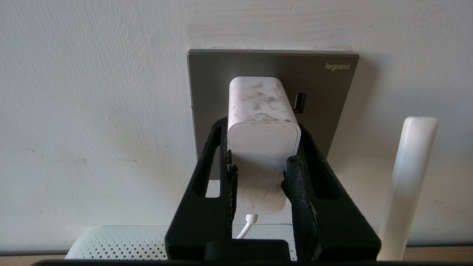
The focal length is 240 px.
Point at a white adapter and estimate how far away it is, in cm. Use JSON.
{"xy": [263, 111], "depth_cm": 10.2}
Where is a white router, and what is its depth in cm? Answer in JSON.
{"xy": [118, 240], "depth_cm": 20.2}
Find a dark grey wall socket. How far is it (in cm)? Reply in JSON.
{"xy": [325, 92], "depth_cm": 13.7}
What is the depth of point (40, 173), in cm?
17.0
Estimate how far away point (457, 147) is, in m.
0.182
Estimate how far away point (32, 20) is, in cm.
11.7
